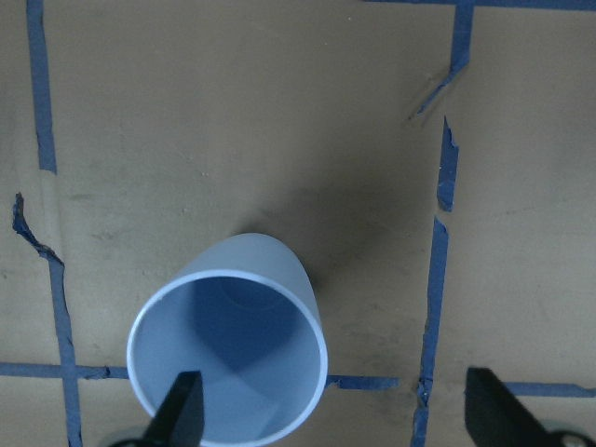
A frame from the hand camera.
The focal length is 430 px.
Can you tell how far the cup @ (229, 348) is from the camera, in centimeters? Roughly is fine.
approx. 24cm
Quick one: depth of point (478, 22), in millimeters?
approx. 234mm
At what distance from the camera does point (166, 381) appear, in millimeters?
approx. 188mm
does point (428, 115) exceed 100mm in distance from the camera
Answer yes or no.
yes
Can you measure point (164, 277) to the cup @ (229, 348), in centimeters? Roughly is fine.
approx. 7cm
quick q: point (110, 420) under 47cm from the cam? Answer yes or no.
yes
